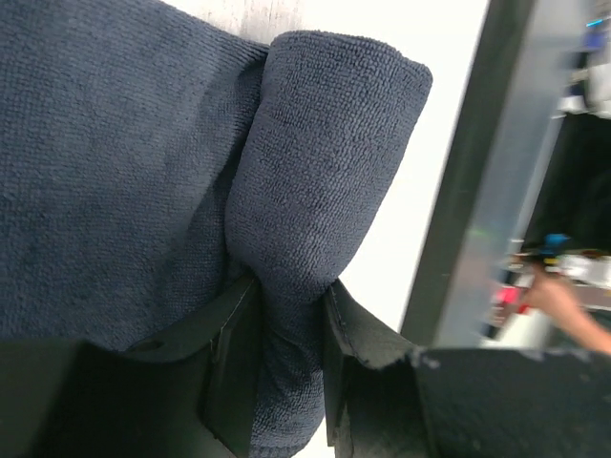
farther item, point (x=491, y=83) vs point (x=325, y=291): point (x=491, y=83)
depth to point (x=80, y=305) (m): 0.101
direct distance point (x=581, y=44)–point (x=74, y=254) (m): 0.884
distance to point (x=213, y=252) minus distance to point (x=74, y=254) (m): 0.033
point (x=581, y=44) vs point (x=252, y=288) nearer: point (x=252, y=288)
